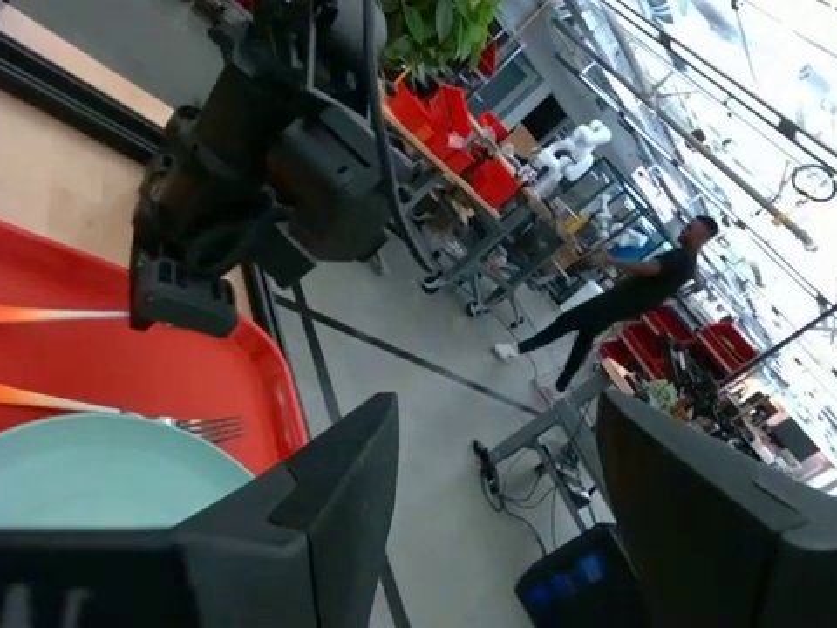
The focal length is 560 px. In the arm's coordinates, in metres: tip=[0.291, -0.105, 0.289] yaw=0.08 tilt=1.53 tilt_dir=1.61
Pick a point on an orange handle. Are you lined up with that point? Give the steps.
Orange handle: at (39, 314)
Going straight down, the gripper lands: below the picture
Offset right in the picture ~ -0.138 m
Offset up in the picture ~ 0.270 m
Picture right, in the arm's axes = (cos(yaw), sin(yaw)) = (cos(0.08), sin(0.08)) = (0.997, 0.080)
Picture up, in the arm's axes = (-sin(yaw), cos(yaw)) = (-0.080, 0.997)
Move = offset right * picture right + offset up * picture up = -0.138 * (0.997, 0.080) + 0.270 * (-0.080, 0.997) = (-0.159, 0.258) m
Goal = tip + move = (0.291, -0.105) + (-0.159, 0.258) = (0.132, 0.153) m
Length of the move = sqrt((-0.159)**2 + 0.258**2) = 0.303 m
Lined up (within 0.02 m)? 0.303 >= 0.02, so no
